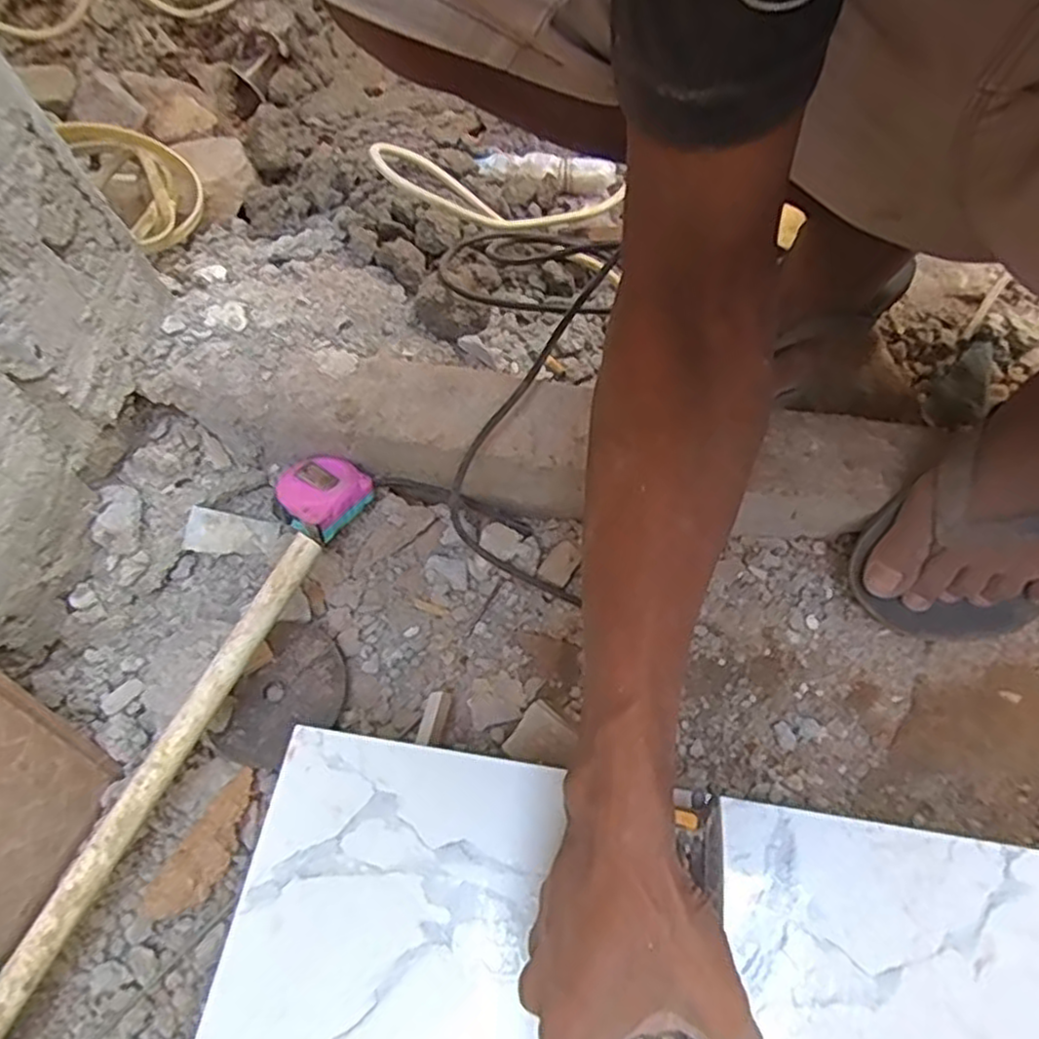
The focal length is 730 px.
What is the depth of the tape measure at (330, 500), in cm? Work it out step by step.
Endpoints: (288, 525), (354, 464)
Actual size: about 6.9 cm
Size in the image = sqrt((354 - 288)^2 + (525 - 464)^2) = 90 px
Depth = focal length * actual size / size in the image = 730 * 6.9 / 90 = 56.0 cm
